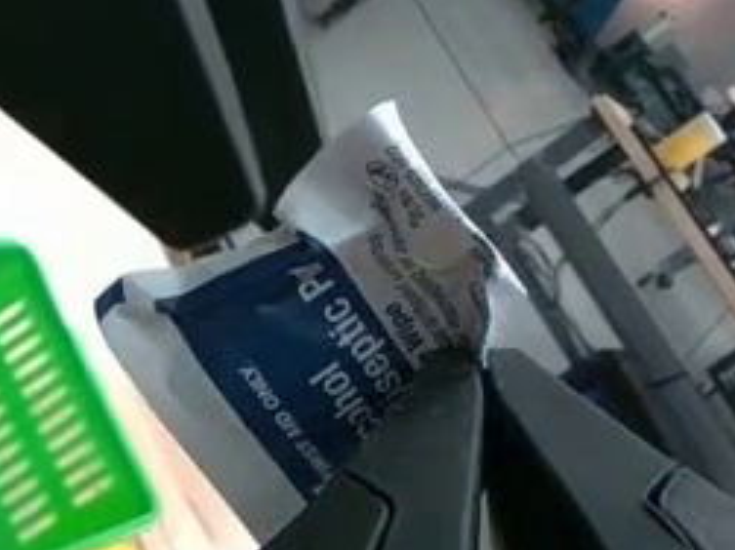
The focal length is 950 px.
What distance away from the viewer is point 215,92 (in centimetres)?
9.8

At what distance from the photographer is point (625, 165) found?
3.10 meters

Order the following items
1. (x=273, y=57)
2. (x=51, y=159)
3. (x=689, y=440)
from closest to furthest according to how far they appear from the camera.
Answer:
(x=273, y=57) < (x=51, y=159) < (x=689, y=440)

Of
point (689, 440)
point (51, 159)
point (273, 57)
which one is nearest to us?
point (273, 57)

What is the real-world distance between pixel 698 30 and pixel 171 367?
4287mm

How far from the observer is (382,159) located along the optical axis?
10.6cm

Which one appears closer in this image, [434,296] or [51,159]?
[434,296]

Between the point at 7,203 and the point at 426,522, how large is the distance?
1.355ft

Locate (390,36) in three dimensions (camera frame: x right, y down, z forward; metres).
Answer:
(0.106, -1.039, 4.105)

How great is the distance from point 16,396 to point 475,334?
27.4cm

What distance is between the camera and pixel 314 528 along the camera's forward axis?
66 mm

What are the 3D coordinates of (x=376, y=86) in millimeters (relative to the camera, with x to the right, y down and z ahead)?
(38, -730, 3652)

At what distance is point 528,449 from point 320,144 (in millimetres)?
66

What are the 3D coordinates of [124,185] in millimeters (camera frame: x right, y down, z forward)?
(-25, -10, 101)

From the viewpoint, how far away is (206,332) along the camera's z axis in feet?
0.34

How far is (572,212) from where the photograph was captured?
3001mm

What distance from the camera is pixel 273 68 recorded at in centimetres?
13.7

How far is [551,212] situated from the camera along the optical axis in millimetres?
3029

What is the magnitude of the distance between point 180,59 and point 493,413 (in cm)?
4.7

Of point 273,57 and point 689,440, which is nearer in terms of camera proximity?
point 273,57

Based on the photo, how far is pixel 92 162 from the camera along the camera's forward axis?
10.1 cm

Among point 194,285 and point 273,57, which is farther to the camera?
point 273,57
